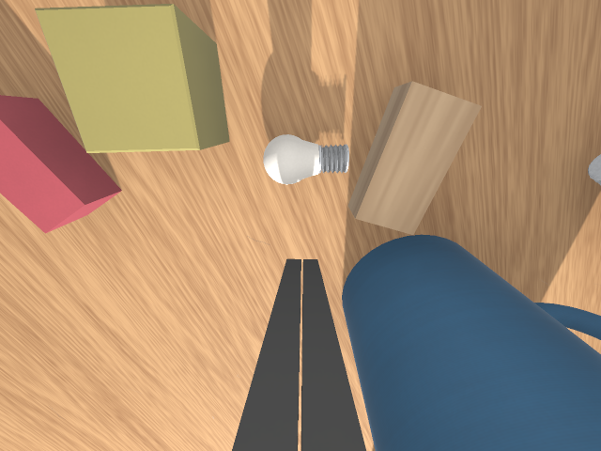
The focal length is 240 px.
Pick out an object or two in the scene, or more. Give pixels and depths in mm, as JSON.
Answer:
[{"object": "block", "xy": [137, 77], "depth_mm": 68}, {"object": "mug", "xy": [467, 355], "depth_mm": 66}, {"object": "bulb", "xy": [302, 159], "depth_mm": 94}]

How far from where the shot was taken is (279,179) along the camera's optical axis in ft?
0.322

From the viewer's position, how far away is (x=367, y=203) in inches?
3.99

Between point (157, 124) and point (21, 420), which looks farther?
point (21, 420)

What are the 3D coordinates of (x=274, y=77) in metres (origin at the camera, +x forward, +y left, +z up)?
(0.098, 0.011, 0.060)

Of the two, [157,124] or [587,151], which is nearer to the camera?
[157,124]

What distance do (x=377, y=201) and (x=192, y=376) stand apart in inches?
6.82

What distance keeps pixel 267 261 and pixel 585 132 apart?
0.521 ft

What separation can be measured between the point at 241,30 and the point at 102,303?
163 mm

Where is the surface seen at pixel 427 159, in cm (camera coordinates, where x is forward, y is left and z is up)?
(9.4, -5.0, 2.6)

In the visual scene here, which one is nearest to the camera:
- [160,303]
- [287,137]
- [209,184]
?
[287,137]

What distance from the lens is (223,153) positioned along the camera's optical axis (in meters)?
0.110

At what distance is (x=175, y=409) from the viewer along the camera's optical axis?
0.607 feet

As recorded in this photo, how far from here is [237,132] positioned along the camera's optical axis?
0.350 feet

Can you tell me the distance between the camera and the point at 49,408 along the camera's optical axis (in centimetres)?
18.5

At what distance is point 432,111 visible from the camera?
0.087 m

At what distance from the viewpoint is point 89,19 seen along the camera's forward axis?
2.46 inches

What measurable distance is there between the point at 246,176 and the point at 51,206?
0.078 m
